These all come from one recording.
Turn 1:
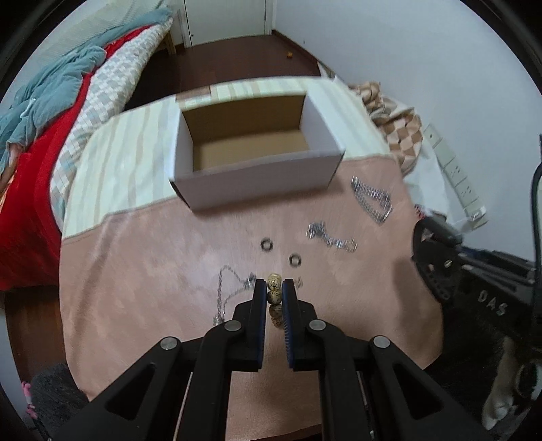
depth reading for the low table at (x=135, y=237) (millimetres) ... 228
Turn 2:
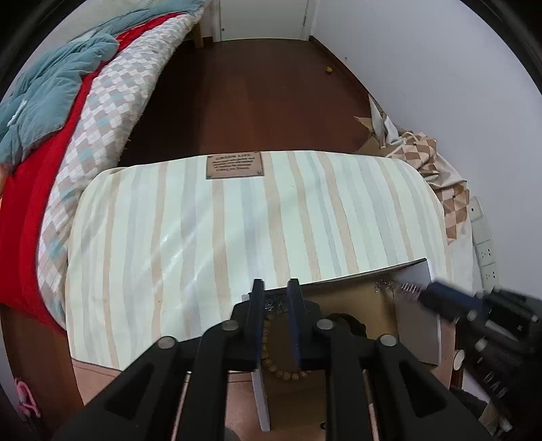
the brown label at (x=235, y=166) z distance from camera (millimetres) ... 261
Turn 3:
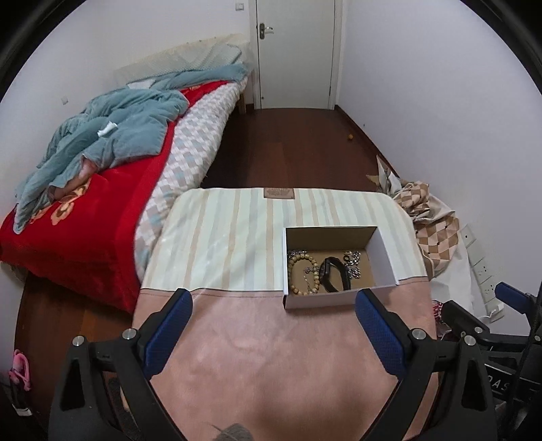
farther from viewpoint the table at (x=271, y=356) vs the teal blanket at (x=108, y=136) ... teal blanket
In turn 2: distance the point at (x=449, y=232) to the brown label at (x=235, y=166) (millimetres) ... 685
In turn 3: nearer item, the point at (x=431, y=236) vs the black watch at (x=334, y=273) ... black watch at (x=334, y=273)
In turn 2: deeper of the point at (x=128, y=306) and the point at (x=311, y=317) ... point at (x=128, y=306)
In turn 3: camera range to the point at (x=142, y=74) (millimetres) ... 1430
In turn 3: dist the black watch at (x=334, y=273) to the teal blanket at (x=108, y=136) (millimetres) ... 892
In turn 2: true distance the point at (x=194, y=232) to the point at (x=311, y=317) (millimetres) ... 179
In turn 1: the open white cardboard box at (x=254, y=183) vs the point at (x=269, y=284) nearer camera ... point at (x=269, y=284)
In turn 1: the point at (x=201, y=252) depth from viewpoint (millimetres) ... 228
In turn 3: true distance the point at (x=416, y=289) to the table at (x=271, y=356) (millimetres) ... 311
